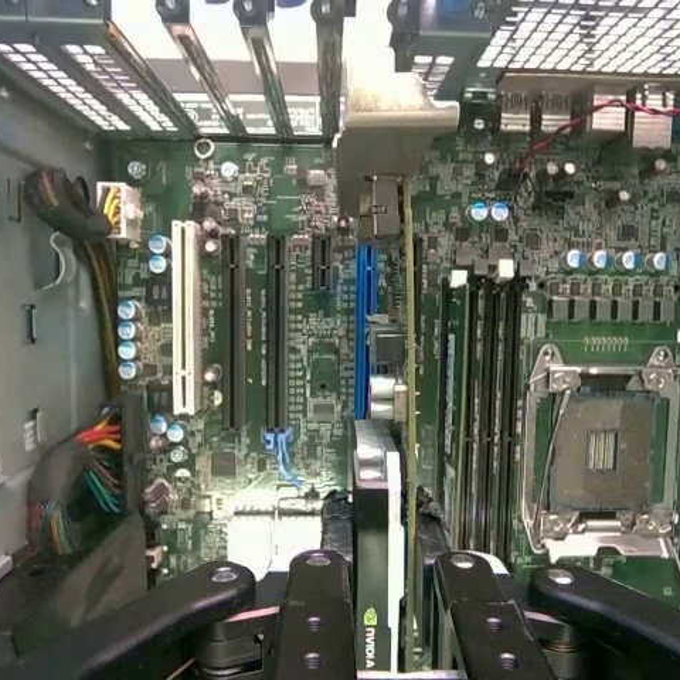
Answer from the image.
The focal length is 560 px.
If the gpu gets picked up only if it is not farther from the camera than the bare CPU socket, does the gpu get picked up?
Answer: yes
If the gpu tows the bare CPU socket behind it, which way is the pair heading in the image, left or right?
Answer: left
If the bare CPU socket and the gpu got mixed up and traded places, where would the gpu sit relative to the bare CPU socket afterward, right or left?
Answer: right
